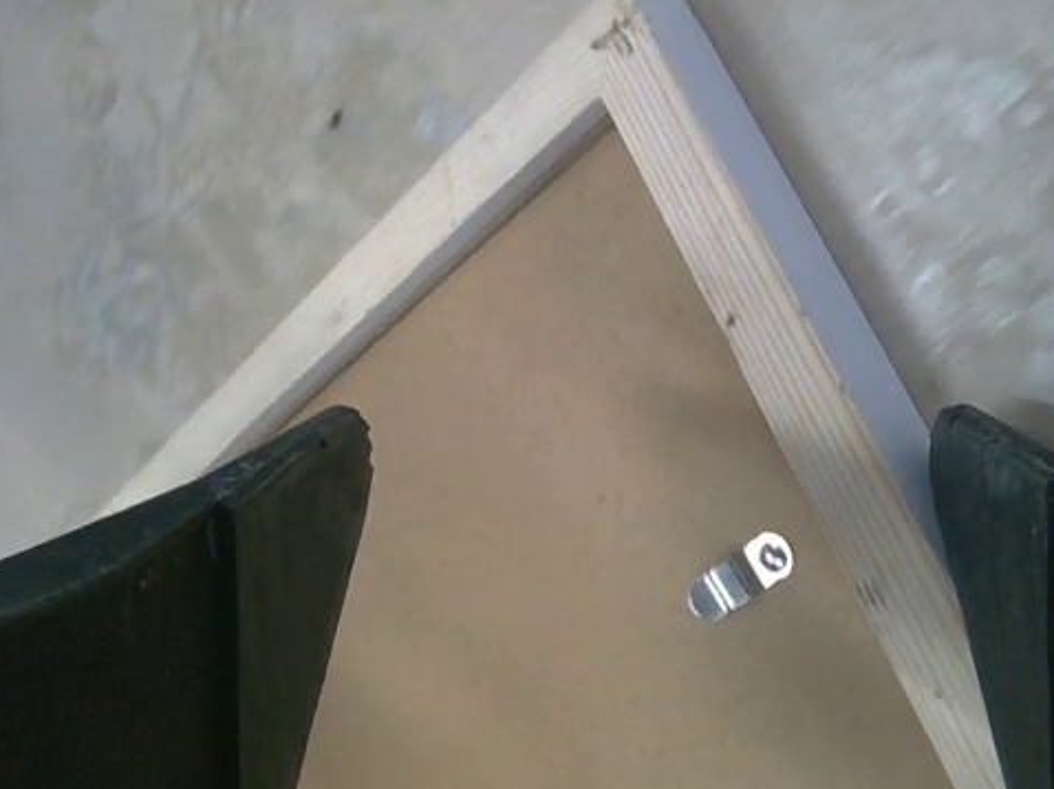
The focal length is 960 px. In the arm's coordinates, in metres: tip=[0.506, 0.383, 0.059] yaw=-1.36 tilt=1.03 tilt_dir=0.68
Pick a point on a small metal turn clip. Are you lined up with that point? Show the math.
Small metal turn clip: pixel (755, 565)
Going straight down, the gripper lands at: (748, 408)
Offset right in the picture: about 0.001 m
Offset up in the picture: about -0.029 m
Picture right, in the arm's axes = (cos(yaw), sin(yaw)) = (cos(-1.36), sin(-1.36)) = (0.209, -0.978)
Picture up, in the arm's axes = (-sin(yaw), cos(yaw)) = (0.978, 0.209)
Move = offset right * picture right + offset up * picture up = 0.001 * (0.209, -0.978) + (-0.029) * (0.978, 0.209) = (-0.028, -0.007) m
Target = tip + move = (0.506, 0.383) + (-0.028, -0.007) = (0.478, 0.376) m
Length of the move = sqrt((-0.028)^2 + (-0.007)^2) = 0.029 m
Lined up (within 0.02 m)? 0.029 >= 0.02, so no
